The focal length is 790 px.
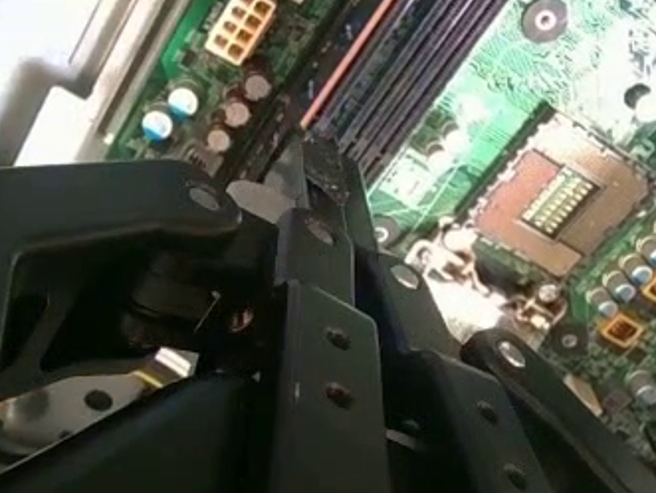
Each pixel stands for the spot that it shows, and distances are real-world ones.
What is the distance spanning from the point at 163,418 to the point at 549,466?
0.054 meters

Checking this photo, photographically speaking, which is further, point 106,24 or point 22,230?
point 106,24

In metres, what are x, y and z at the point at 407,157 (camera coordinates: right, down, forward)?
(0.022, -0.025, 0.223)

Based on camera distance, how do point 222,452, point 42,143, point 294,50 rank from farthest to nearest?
point 42,143 > point 294,50 > point 222,452

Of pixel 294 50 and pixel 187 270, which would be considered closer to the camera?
pixel 187 270

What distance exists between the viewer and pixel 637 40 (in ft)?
0.682

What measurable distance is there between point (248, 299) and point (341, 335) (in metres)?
0.019

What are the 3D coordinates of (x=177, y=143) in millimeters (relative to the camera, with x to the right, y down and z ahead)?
(-42, -29, 216)

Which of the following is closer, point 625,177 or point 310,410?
point 310,410

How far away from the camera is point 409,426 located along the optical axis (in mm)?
98

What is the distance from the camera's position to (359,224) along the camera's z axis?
0.467 ft

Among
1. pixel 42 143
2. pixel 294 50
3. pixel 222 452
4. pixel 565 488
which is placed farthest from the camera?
pixel 42 143

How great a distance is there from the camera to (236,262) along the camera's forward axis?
0.112 meters

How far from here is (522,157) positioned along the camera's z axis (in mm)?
222

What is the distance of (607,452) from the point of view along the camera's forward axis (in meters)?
0.106

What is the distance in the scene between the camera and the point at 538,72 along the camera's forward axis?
211 millimetres

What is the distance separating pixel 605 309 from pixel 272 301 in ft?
0.564

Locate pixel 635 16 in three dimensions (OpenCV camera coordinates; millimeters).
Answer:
(79, -60, 204)

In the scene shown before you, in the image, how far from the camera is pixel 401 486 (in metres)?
0.087

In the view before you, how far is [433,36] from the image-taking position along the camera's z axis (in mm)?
199

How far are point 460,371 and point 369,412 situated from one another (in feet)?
0.070

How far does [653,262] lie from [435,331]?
0.143m

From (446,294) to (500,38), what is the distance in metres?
0.077
